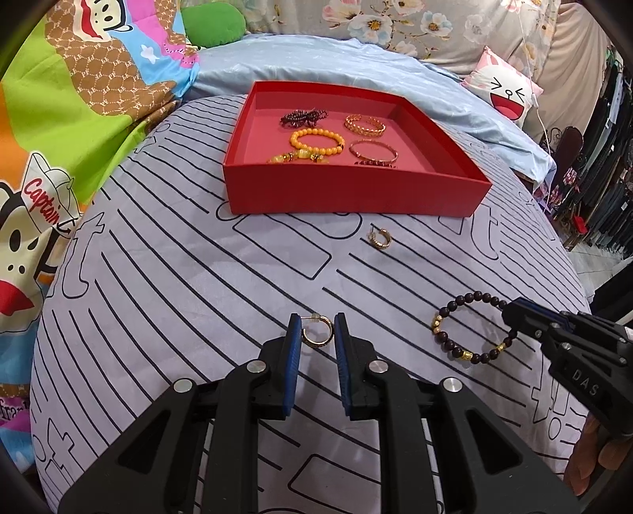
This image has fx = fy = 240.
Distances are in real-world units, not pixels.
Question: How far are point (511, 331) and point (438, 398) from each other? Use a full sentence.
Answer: A straight line from point (511, 331) to point (438, 398) would be 13 cm long.

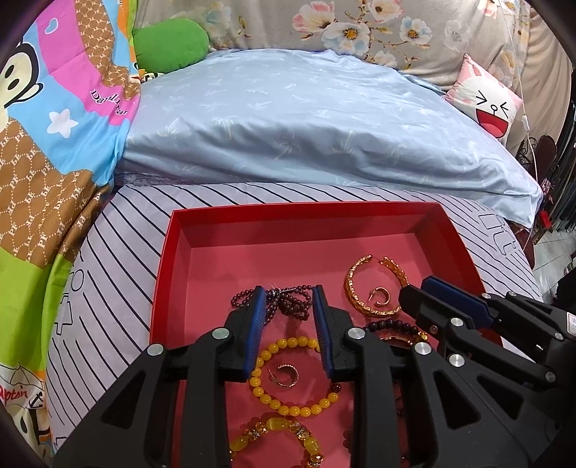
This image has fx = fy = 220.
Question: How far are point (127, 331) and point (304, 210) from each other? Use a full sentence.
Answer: A straight line from point (127, 331) to point (304, 210) would be 18 cm long.

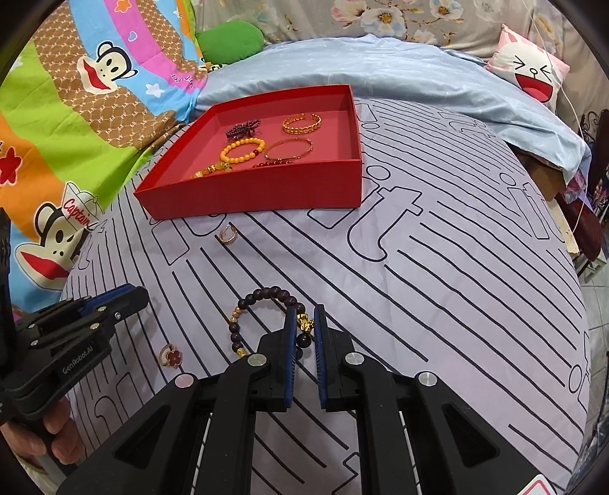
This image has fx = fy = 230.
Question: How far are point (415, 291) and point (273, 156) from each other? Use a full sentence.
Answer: A straight line from point (415, 291) to point (273, 156) would be 22 cm long.

